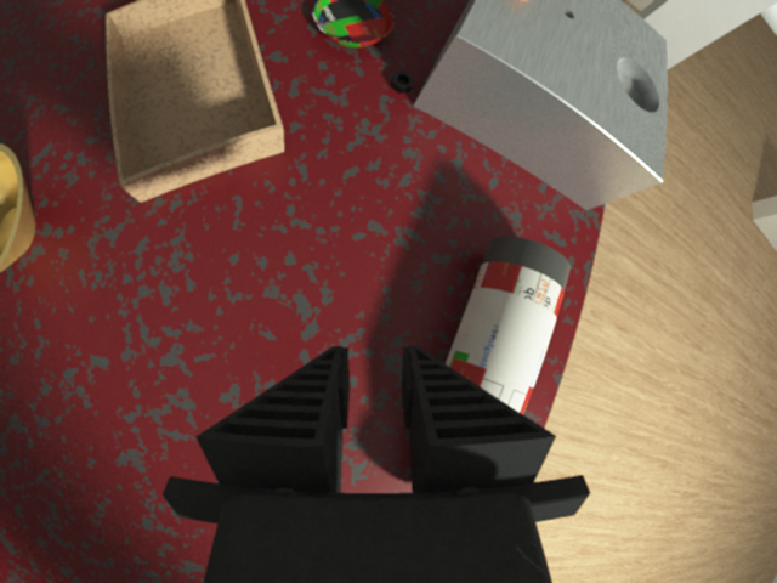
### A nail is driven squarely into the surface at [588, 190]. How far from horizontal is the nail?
0 deg.

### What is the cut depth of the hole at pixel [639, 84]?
1.3 cm.

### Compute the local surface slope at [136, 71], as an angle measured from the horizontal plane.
0 deg.

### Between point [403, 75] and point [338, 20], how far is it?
6.3 cm.

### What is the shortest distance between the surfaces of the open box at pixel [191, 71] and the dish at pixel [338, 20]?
4.2 cm.

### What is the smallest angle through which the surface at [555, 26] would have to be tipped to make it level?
0 deg.

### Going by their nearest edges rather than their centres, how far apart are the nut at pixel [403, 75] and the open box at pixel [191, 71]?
7.5 cm.

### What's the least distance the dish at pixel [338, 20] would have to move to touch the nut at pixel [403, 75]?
2.6 cm.

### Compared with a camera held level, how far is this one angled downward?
76 deg.

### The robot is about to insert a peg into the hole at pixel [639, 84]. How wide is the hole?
4.0 cm.

